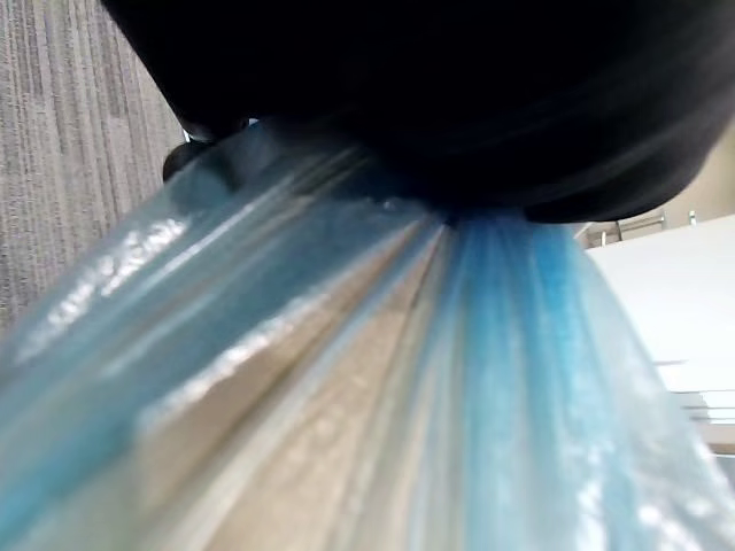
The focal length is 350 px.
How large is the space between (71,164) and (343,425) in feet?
2.220

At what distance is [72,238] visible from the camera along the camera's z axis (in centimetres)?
51.9

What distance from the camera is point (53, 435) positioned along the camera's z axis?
10.1 cm

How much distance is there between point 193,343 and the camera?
0.330ft

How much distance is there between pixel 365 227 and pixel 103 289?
88 millimetres

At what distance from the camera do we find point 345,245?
0.091 m

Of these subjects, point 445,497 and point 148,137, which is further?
point 148,137

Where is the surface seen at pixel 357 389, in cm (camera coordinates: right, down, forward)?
(-0.5, 2.8, 9.3)

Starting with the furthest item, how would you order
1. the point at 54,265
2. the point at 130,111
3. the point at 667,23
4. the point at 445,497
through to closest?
the point at 130,111 → the point at 54,265 → the point at 445,497 → the point at 667,23

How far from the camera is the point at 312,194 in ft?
0.299

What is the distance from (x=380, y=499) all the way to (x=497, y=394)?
41 mm

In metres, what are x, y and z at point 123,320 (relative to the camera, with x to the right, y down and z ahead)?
(-0.077, 0.011, 0.106)

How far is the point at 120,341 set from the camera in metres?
0.105

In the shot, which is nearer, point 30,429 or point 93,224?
point 30,429

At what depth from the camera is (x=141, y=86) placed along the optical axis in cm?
63.2

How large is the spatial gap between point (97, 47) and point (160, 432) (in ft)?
2.562

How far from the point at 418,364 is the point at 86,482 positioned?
10.0 centimetres

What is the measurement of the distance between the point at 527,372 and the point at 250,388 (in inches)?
3.09

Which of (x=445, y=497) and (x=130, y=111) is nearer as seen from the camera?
(x=445, y=497)

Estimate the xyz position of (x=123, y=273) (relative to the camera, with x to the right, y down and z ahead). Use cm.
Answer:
(-8.0, -0.4, 11.0)

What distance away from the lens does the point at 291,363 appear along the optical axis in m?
0.096

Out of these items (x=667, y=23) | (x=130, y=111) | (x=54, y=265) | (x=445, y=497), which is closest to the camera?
(x=667, y=23)

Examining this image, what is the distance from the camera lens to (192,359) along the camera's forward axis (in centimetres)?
10.0
